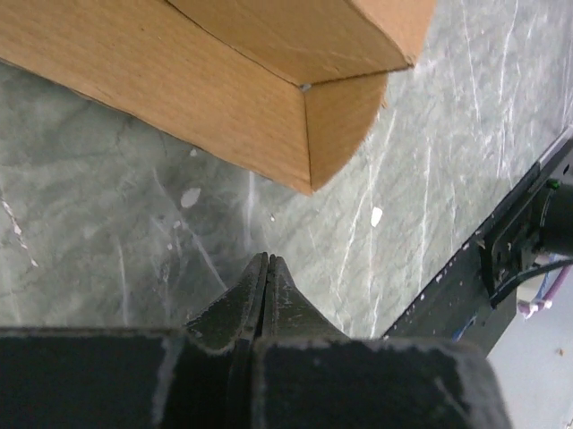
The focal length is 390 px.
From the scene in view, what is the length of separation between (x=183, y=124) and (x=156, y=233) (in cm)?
3.9

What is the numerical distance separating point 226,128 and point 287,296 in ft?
0.19

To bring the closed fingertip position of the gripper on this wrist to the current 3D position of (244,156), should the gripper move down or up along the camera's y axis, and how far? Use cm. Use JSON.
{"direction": "up", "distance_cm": 3.7}

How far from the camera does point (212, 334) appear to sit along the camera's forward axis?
7.5 centimetres

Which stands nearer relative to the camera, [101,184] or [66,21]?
[66,21]

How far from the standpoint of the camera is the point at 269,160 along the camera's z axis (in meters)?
0.13

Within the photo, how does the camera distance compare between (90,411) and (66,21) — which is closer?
(90,411)

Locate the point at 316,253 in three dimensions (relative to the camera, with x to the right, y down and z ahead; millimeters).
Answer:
(14, 18, 180)

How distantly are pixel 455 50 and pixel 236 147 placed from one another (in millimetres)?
172

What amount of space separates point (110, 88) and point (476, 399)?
10.3 cm

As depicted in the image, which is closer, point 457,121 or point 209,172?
point 209,172

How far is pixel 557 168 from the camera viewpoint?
1.141 ft

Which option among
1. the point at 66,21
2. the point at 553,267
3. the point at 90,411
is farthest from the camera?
the point at 553,267

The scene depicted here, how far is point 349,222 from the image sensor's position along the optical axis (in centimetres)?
19.1

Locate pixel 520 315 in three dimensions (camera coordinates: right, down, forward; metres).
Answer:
(0.232, 0.100, 0.379)

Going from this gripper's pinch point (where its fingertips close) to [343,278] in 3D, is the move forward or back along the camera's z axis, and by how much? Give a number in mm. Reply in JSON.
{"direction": "forward", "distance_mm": 46}

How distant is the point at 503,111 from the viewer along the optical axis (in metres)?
0.28

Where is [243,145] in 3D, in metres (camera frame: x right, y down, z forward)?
(-0.014, -0.022, 0.124)

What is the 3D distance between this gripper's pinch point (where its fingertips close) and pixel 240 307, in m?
0.06

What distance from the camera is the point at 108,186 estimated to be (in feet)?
0.39

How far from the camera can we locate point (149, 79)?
10.7 cm

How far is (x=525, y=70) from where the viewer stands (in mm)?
293

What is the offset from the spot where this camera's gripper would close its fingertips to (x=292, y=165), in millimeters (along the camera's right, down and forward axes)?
(8, -35, -14)

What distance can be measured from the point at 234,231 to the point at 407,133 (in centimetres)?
11.7

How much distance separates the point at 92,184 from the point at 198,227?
3.8cm

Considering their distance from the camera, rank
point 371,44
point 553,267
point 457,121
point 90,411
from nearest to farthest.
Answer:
point 90,411
point 371,44
point 457,121
point 553,267

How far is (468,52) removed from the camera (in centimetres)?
23.6
